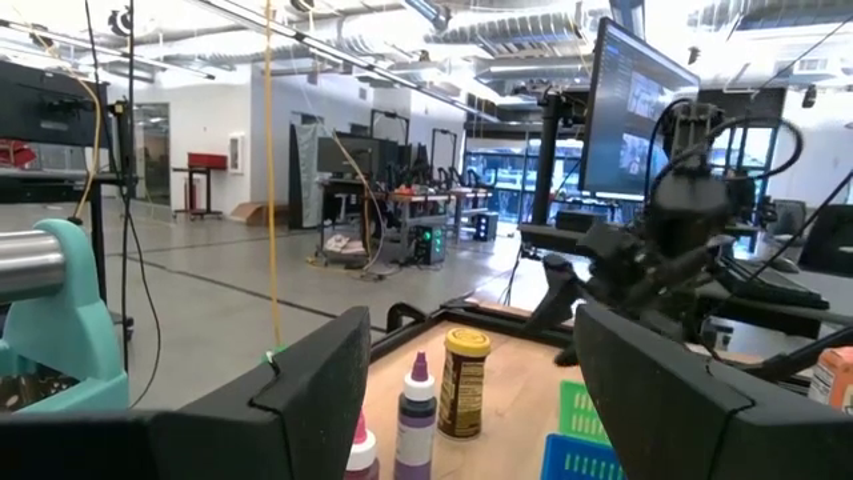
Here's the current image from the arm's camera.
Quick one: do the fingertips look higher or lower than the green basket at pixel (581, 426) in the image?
higher

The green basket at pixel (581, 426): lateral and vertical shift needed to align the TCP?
right: 5.5 in and down: 10.2 in

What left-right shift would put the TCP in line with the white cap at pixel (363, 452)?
left: 2.1 in

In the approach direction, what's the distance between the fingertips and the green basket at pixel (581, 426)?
9.6 in

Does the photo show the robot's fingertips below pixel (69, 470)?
no

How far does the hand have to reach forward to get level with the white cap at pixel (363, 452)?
4.8 in

